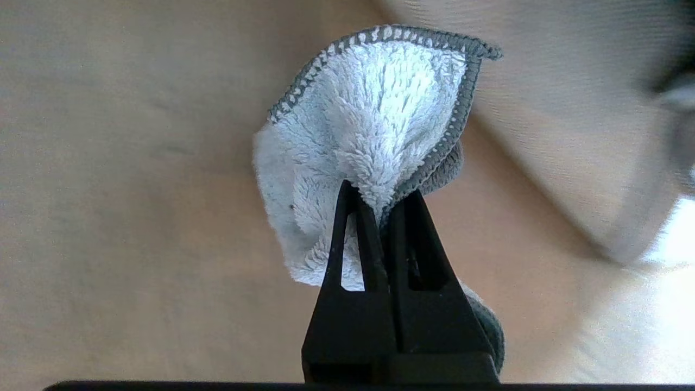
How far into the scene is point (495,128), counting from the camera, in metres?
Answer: Point (495,128) sits about 0.256 m away.
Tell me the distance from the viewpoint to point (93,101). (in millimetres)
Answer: Close to 211 mm.
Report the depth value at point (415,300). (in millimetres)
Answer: Around 78 mm.
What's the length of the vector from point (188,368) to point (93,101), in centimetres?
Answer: Just about 19.3 cm.
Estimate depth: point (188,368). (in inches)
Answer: Close to 10.2 in.
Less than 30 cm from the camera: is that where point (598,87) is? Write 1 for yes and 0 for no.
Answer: 1
